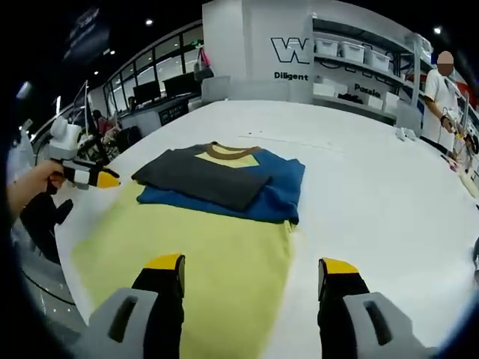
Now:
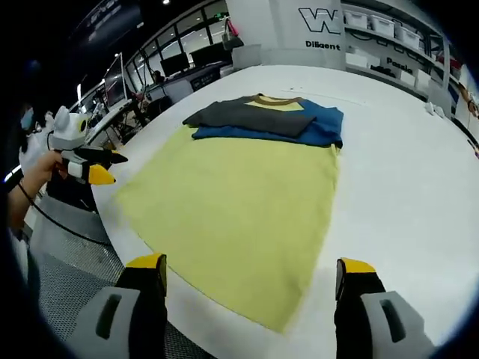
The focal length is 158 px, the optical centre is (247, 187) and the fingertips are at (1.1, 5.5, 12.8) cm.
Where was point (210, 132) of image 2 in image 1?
[154, 195]
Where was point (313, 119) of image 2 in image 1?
[267, 181]
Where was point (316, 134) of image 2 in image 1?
[268, 205]
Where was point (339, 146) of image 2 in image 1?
[294, 223]
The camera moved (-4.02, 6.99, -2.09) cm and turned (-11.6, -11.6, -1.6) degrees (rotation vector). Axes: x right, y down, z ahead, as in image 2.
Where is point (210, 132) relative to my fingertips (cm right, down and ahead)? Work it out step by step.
Same point in image 1: (154, 195)
Lens distortion: too large to triangulate
Estimated depth ~ 29.9 cm
Right of the camera ~ -7.5 cm
Down from the camera ~ -11.2 cm
From the fingertips = (right, down, depth) - fingertips = (-7.5, -11.2, 29.9) - (1.1, 5.5, 12.8) = (-8.6, -16.7, 17.1) cm
Between the fingers? no
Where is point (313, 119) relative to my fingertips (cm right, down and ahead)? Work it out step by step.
Same point in image 1: (267, 181)
Lens distortion: too large to triangulate
Estimated depth ~ 25.8 cm
Right of the camera ~ 12.3 cm
Down from the camera ~ -12.8 cm
From the fingertips = (right, down, depth) - fingertips = (12.3, -12.8, 25.8) - (1.1, 5.5, 12.8) = (11.2, -18.3, 13.0) cm
Between the fingers? no
